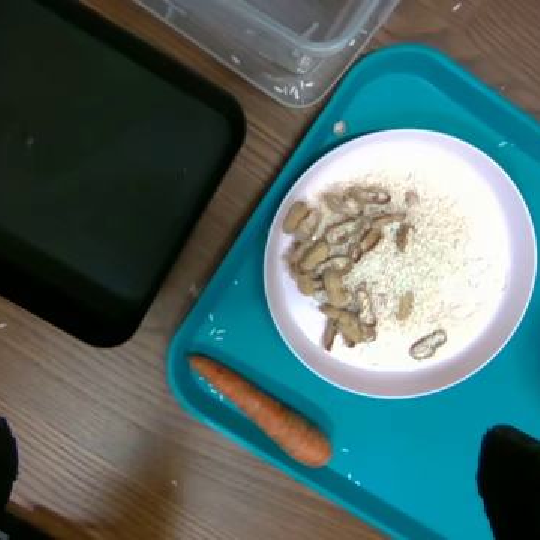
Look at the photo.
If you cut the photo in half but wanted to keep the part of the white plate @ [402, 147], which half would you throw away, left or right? Left.
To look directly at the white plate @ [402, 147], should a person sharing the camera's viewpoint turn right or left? Right.
